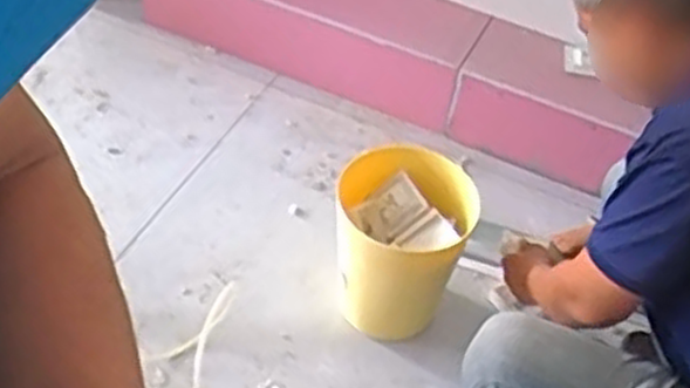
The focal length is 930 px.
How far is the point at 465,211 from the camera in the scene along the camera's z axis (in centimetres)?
146.4

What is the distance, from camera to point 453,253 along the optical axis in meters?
1.502

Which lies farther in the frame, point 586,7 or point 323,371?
point 323,371

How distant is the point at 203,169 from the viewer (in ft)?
5.714

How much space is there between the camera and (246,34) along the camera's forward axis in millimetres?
1892

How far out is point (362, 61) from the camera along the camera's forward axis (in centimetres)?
184.3

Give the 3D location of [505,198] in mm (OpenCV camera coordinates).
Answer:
(309, 9, 1794)

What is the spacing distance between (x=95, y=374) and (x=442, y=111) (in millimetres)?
1512

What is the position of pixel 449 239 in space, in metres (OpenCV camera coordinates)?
(0.161, 0.071, 1.436)

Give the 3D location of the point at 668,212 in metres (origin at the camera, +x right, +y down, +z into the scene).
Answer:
(0.352, 0.020, 1.013)

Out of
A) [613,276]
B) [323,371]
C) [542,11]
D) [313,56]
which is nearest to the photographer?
[613,276]

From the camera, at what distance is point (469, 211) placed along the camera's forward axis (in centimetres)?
146.2

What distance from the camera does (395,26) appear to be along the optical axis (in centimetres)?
181.8

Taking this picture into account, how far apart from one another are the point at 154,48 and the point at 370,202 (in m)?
0.620

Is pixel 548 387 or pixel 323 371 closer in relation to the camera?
pixel 548 387

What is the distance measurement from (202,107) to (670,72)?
38.49 inches

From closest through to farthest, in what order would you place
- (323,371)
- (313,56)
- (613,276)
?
(613,276)
(323,371)
(313,56)

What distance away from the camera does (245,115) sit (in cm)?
180.1

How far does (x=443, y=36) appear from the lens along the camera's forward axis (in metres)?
1.807

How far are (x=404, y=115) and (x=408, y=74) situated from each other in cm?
8.8

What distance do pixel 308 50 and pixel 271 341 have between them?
634 millimetres

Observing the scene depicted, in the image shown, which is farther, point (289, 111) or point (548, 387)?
point (289, 111)

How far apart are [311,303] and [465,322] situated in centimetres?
29.7
